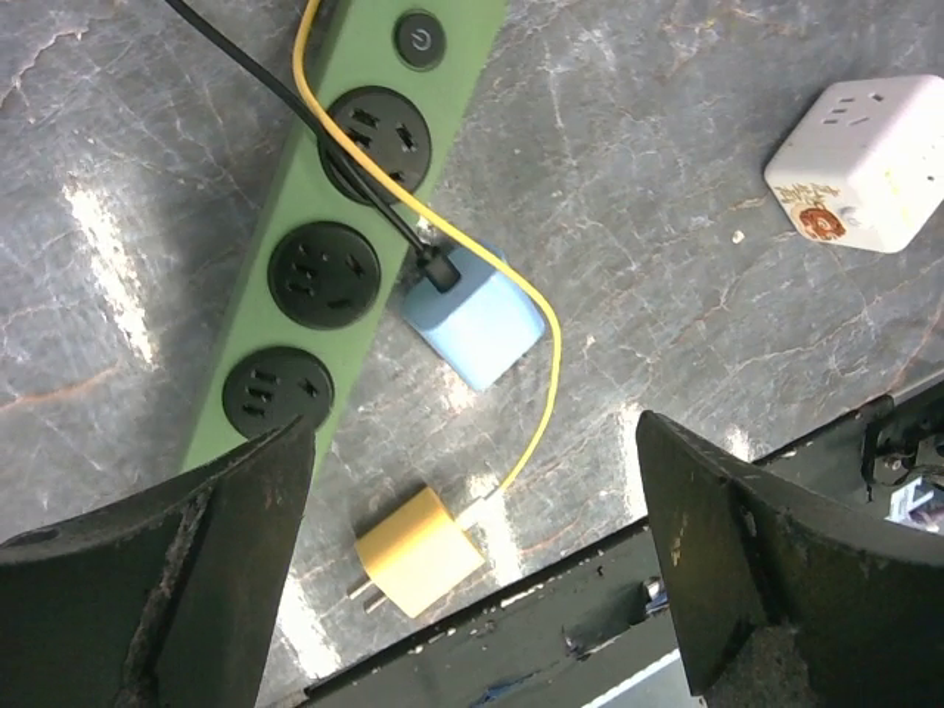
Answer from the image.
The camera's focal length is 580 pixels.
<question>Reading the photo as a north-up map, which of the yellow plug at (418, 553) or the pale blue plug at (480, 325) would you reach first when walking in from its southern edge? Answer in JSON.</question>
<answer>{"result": "the yellow plug"}</answer>
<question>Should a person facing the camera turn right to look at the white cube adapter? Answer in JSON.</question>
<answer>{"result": "no"}</answer>
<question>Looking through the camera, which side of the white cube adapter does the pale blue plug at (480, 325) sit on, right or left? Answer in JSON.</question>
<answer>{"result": "left"}</answer>
